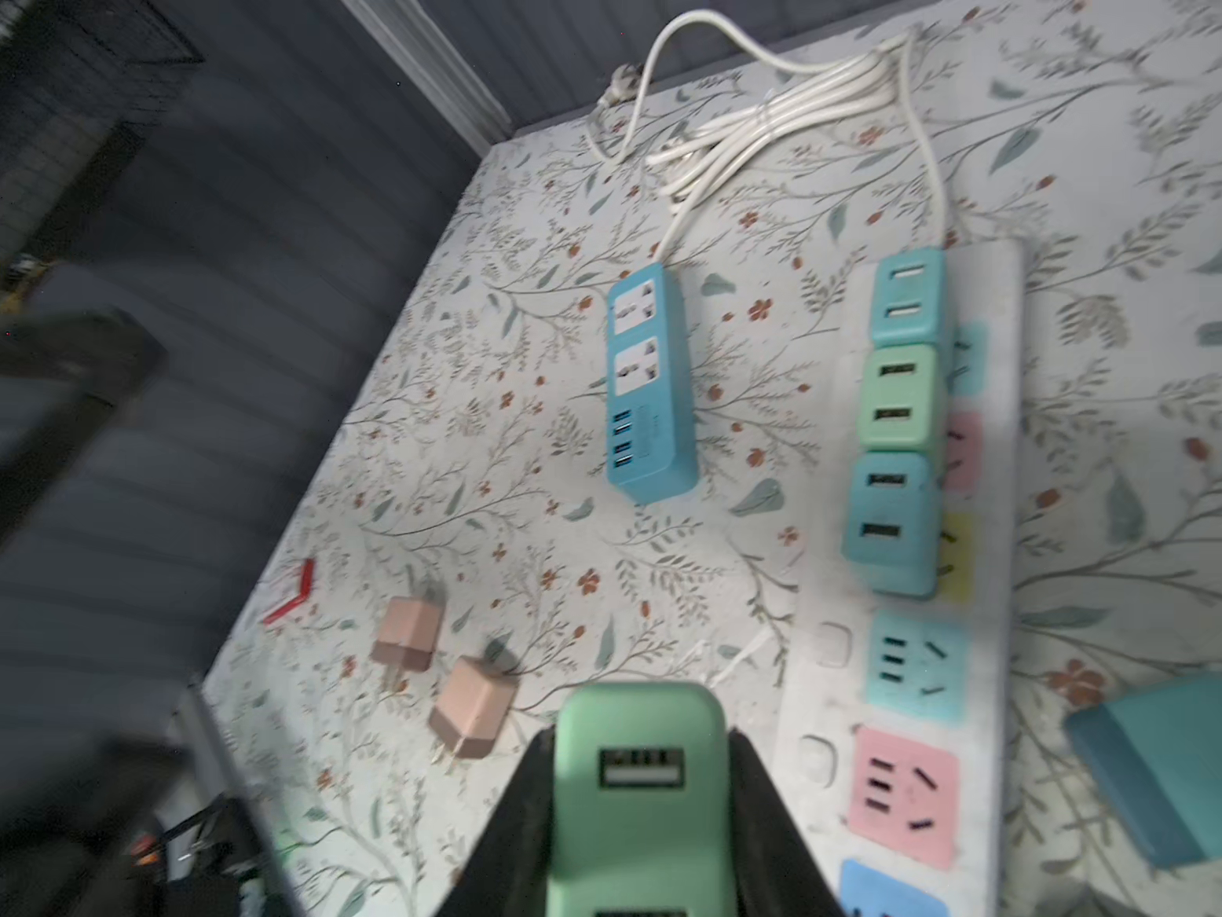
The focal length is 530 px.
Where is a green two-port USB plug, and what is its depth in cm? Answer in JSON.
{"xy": [641, 784], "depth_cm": 7.6}
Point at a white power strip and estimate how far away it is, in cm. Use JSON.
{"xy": [986, 505], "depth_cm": 20.8}
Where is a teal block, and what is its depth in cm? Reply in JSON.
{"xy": [1194, 767], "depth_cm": 15.6}
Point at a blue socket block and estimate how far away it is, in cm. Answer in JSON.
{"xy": [649, 383], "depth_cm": 33.7}
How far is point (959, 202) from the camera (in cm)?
30.0
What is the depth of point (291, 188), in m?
0.594
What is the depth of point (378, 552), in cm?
49.1
